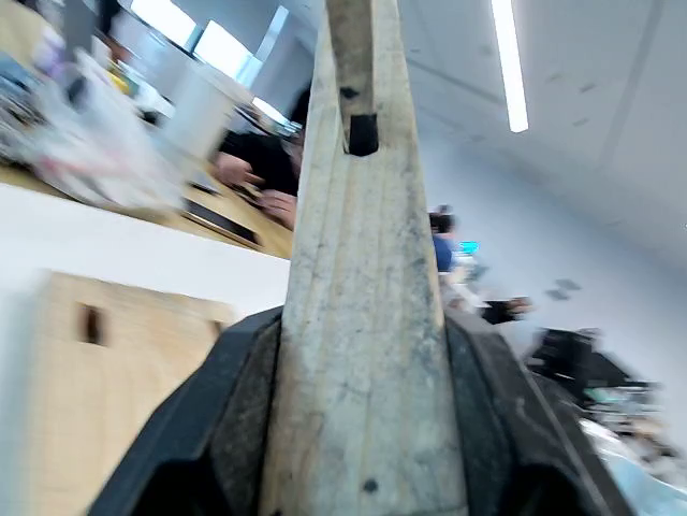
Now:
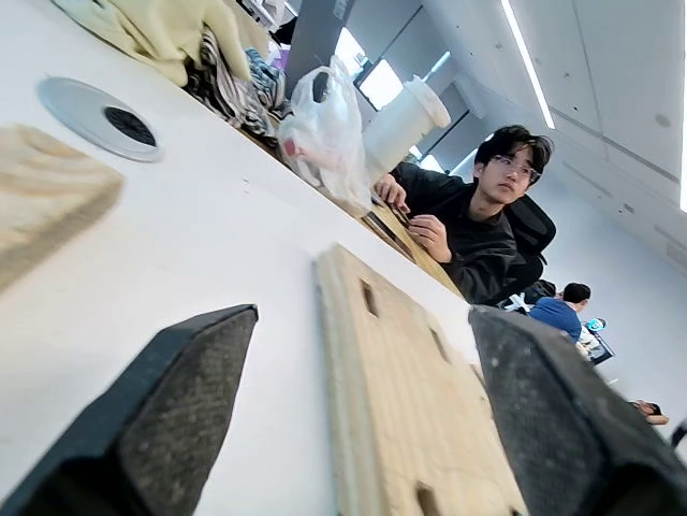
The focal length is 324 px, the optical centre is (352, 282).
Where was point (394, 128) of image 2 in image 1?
[194, 115]
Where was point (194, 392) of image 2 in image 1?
on the gripper
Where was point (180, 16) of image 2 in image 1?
out of view
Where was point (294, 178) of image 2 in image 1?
[53, 206]
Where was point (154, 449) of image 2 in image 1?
on the gripper
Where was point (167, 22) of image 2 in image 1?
out of view
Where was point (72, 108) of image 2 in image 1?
out of view
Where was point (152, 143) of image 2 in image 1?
out of view
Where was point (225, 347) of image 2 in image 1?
on the gripper
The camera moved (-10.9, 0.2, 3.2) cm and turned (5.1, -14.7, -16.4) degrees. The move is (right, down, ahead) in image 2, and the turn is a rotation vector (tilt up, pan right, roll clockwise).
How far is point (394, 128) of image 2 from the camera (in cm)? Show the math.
Same point in image 1: (194, 115)
Lens distortion: small
Without the rotation = (194, 115) rotated by (-5.1, 14.7, 16.4) degrees = (333, 137)
Disparity in x = 333 - 394 = -61 px
Pixels from centre = 333 - 352 = -19 px
Depth = (focal length * move right - pixels from centre * move ahead) / disparity = (324 * (-10.9) - (-19) * 3.2) / (-61) = (-3531.6 - (-60.8)) / (-61) = -3470.8 / (-61) = 56.9 cm
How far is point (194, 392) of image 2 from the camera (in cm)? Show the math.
Same point in image 1: it moves with the camera, so can't triangulate
Depth: about 6.6 cm
